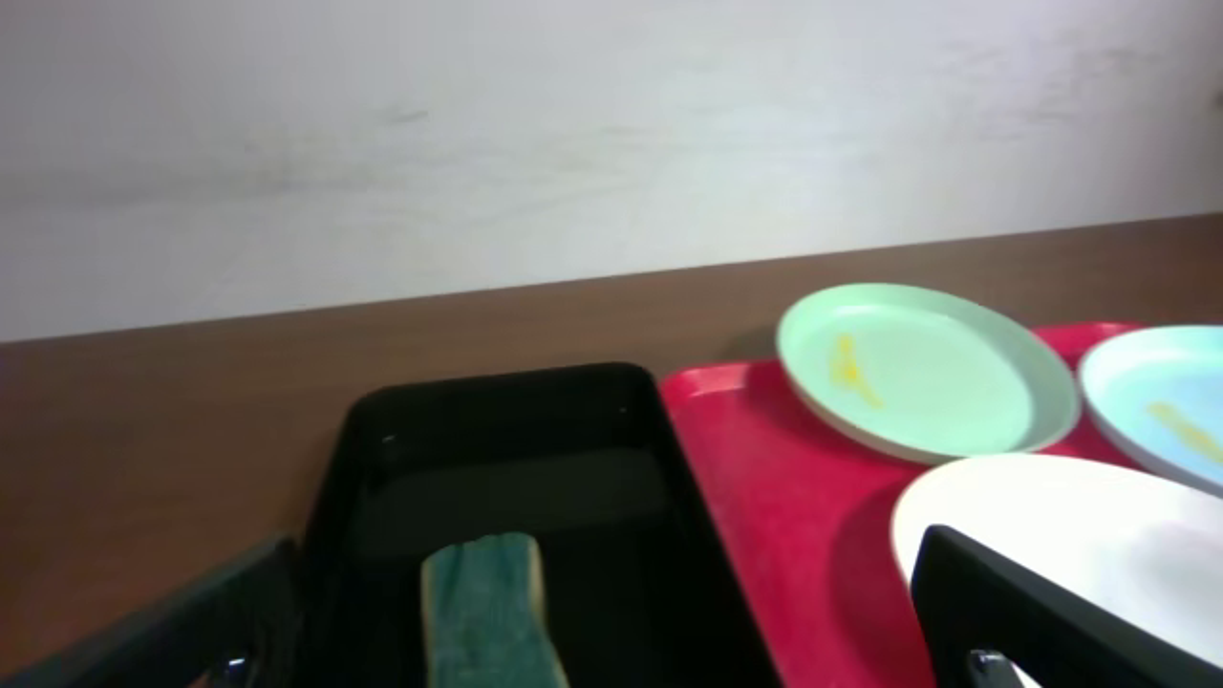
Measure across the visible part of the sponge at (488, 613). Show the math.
Physical span ~ 5.1 cm
Edges: (423, 619), (545, 609)
Span in the image = sqrt((545 - 423)**2 + (619 - 609)**2) = 122 px
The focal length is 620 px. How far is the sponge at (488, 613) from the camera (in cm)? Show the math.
Distance = focal length * physical span / span in the image = 620 * 5.1 / 122 = 25.9 cm
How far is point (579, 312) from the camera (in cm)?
57.4
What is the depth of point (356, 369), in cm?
49.5
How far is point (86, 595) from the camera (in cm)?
30.6
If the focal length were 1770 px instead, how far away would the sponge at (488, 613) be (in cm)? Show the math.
Distance = focal length * physical span / span in the image = 1770 * 5.1 / 122 = 74.0 cm
